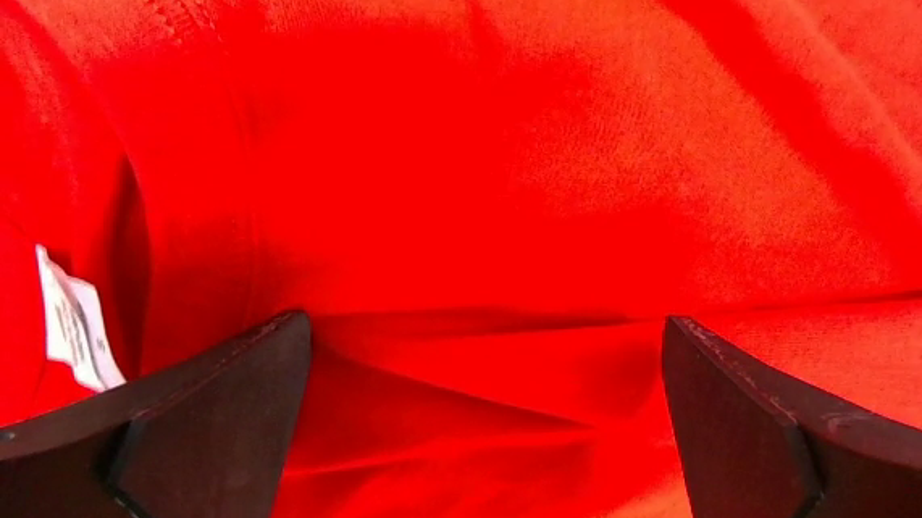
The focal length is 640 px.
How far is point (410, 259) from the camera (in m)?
0.15
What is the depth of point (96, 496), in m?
0.07
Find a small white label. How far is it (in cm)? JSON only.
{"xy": [68, 321], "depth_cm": 13.4}
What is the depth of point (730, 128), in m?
0.16
